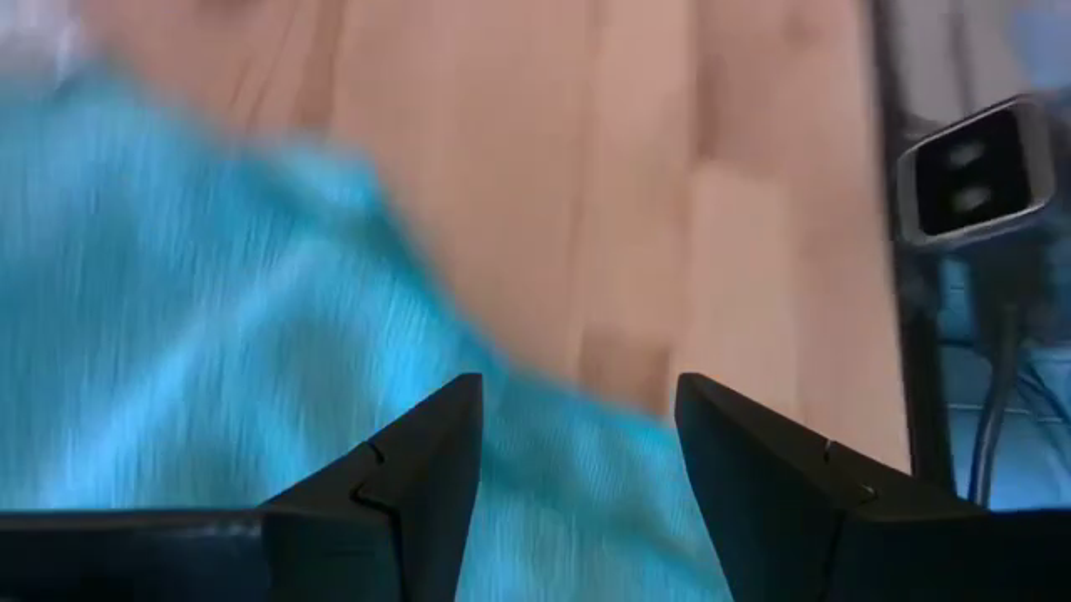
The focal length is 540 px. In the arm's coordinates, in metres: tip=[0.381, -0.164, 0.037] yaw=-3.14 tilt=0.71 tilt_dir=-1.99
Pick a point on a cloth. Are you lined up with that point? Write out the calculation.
Cloth: pixel (203, 335)
Where the gripper would land if lowered straight down: (523, 418)
Error right in the image ≈ -0.082 m
Error up in the image ≈ 0.017 m
Image right, in the arm's axes = (cos(yaw), sin(yaw)) = (cos(-3.14), sin(-3.14)) = (-1.000, -0.002)
Image up, in the arm's axes = (-sin(yaw), cos(yaw)) = (0.002, -1.000)
Move = error right × image right + error up × image up = -0.082 × (-1.000, -0.002) + 0.017 × (0.002, -1.000) = (0.082, -0.017) m
Goal = tip + move = (0.381, -0.164) + (0.082, -0.017) = (0.463, -0.181) m
Length of the move = √(0.082² + (-0.017)²) = 0.084 m
Lined up (within 0.02 m)? 0.084 ≥ 0.02, so no
